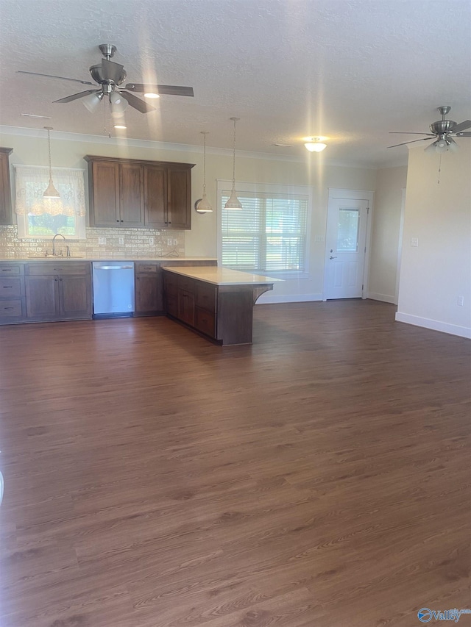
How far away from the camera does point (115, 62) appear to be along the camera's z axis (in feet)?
12.1

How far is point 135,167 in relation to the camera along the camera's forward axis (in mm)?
6922

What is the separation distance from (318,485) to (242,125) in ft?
15.7

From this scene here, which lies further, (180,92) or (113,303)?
(113,303)

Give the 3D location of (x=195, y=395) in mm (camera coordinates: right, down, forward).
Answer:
(-339, 697, 3730)

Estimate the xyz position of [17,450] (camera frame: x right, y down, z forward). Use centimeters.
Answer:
(-136, 86, 275)

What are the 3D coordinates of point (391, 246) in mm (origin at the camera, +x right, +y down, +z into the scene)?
(3098, -1333, 8773)

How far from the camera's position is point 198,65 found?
376 centimetres

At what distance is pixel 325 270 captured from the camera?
8.99 meters

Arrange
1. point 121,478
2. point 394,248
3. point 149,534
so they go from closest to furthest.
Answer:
point 149,534
point 121,478
point 394,248

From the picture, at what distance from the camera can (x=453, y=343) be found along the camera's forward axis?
222 inches

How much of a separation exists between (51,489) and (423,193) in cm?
617

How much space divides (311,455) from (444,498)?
768 mm

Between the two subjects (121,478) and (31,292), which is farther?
(31,292)

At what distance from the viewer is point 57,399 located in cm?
360

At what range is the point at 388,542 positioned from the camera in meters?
1.98

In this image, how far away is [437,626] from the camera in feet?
5.09

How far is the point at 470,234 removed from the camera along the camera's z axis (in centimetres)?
585

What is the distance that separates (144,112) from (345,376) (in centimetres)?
300

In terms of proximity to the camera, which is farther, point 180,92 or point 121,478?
point 180,92

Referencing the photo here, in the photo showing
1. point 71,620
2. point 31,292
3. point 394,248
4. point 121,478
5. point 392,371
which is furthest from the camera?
point 394,248

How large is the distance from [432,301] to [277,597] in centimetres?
565

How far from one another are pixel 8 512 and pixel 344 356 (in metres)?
3.70
